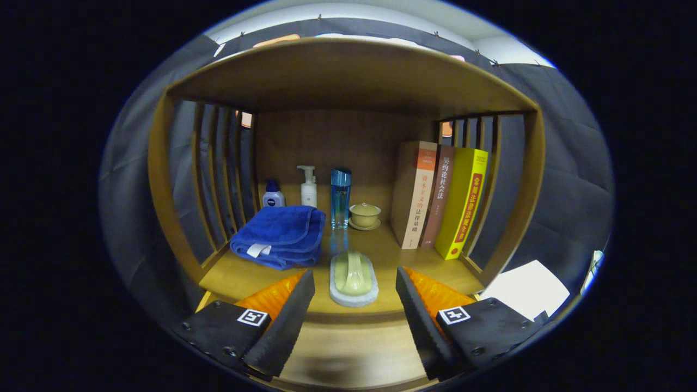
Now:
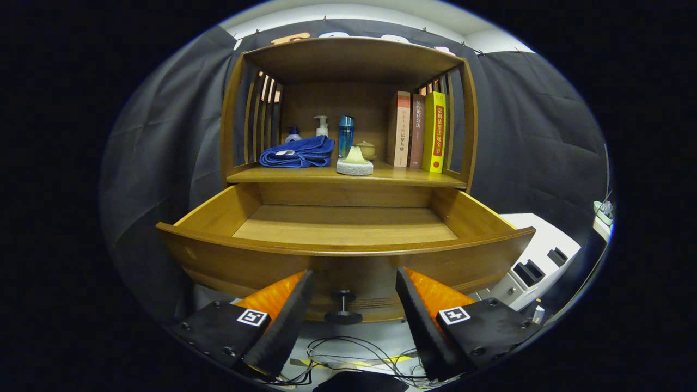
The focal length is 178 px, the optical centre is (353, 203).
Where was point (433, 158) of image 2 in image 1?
[453, 244]
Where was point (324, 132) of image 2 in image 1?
[311, 190]
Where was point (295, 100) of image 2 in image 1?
[271, 137]
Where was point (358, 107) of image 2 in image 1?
[357, 149]
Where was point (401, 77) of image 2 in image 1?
[421, 108]
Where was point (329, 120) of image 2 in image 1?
[318, 170]
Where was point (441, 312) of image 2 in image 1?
on the gripper
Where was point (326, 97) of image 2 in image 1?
[314, 134]
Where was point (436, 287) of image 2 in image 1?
on the gripper
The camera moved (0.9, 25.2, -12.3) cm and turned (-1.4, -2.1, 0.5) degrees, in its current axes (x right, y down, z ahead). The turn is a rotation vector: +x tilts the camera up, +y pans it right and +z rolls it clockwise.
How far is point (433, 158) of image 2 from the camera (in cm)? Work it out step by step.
Same point in image 1: (453, 244)
Lens distortion: too large to triangulate
Estimated depth ≈ 46.9 cm
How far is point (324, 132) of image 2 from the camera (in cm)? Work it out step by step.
Same point in image 1: (311, 190)
Lens distortion: too large to triangulate
Estimated depth ≈ 62.1 cm
